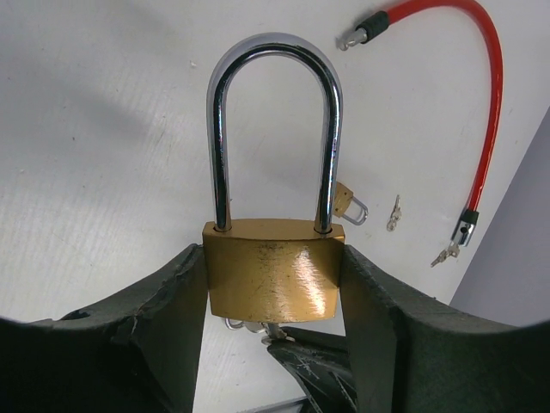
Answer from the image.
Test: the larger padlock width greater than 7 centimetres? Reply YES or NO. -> NO.
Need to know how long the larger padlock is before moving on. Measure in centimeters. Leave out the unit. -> 11.3
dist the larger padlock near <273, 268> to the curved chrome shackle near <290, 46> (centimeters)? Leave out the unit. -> 8.2
